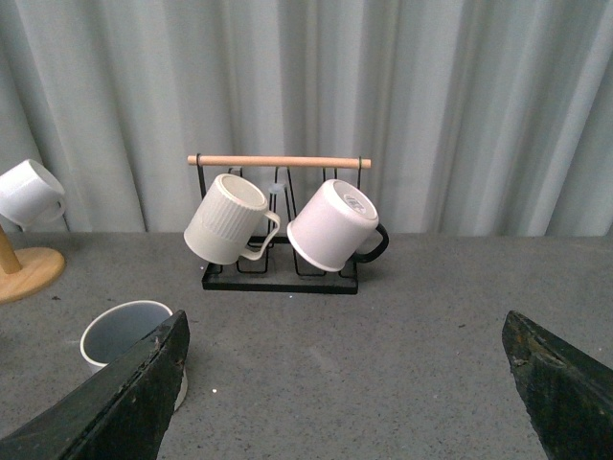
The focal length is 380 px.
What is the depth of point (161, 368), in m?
0.082
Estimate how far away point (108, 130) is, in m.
0.604
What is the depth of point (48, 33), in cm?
51.7
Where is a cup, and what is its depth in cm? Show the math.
Location: (231, 211)
Edges: (211, 262), (257, 187)
Span in the image = sqrt((257 - 211)**2 + (262 - 187)**2) = 88 px
Physical span ~ 11.8 cm
Depth = focal length * physical span / span in the image = 380 * 11.8 / 88 = 51.0 cm
